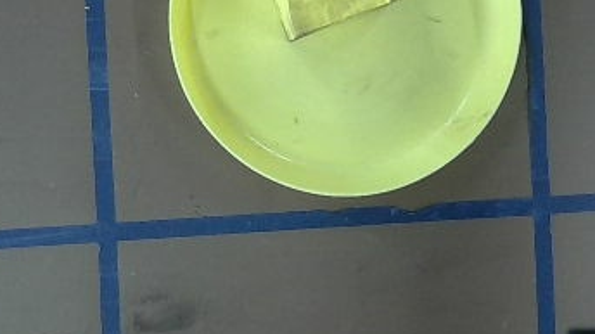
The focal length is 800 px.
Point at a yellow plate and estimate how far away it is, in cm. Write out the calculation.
Pixel: (360, 106)
Edges: (170, 18), (519, 18)
Size in the image = 519 - 170 = 349 px
Real size ≈ 18.3 cm
Depth = focal length * real size / size in the image = 800 * 18.3 / 349 = 41.9 cm
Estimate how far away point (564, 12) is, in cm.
43.7
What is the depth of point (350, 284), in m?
0.432
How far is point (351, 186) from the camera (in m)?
0.418
